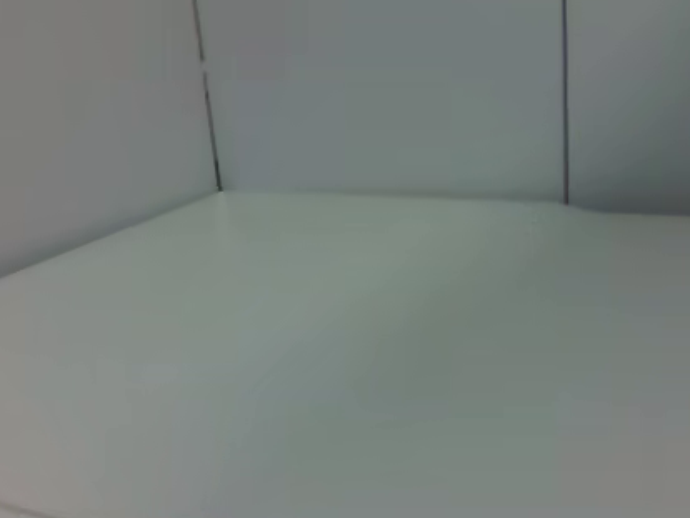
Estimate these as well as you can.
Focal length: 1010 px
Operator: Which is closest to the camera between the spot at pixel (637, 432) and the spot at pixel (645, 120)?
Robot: The spot at pixel (637, 432) is closest.
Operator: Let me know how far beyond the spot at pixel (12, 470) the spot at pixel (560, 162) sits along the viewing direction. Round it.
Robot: 39 cm behind.
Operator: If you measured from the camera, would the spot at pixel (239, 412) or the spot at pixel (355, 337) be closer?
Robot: It looks like the spot at pixel (239, 412) is nearer.
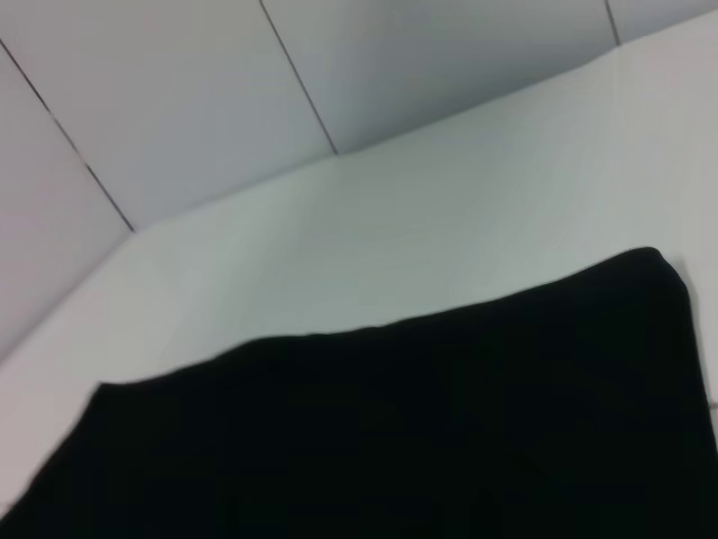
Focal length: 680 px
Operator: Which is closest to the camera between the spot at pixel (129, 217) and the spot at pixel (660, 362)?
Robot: The spot at pixel (660, 362) is closest.
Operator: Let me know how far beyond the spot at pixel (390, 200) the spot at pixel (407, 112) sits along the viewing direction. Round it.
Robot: 17 cm behind.
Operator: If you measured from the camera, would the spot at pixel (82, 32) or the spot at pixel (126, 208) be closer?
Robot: It looks like the spot at pixel (82, 32) is nearer.
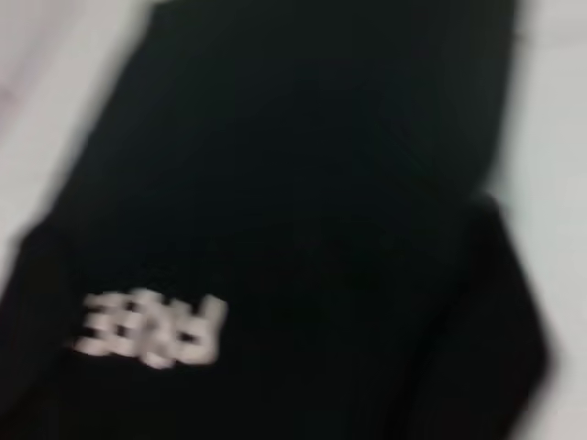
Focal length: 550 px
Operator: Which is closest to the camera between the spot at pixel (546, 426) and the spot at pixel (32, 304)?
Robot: The spot at pixel (546, 426) is closest.
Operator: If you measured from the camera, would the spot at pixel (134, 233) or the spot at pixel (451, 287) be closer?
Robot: It looks like the spot at pixel (451, 287) is nearer.
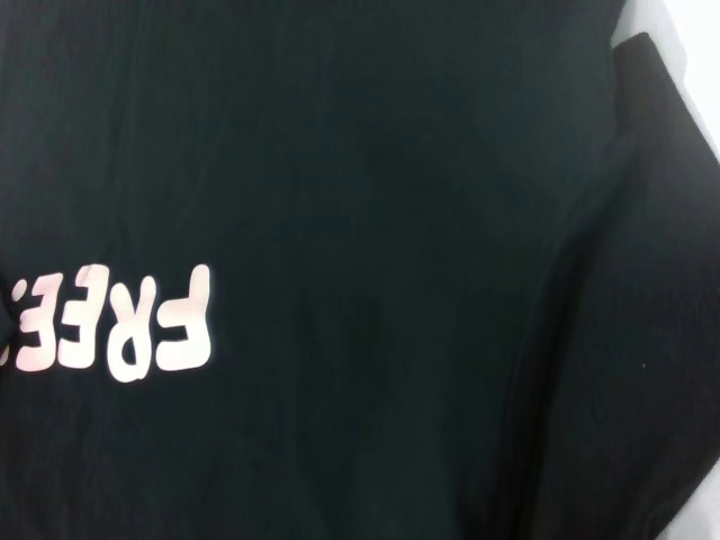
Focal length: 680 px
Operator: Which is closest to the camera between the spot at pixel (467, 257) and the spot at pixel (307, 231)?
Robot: The spot at pixel (467, 257) is closest.
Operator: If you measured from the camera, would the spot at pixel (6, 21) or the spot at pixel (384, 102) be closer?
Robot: It looks like the spot at pixel (384, 102) is nearer.
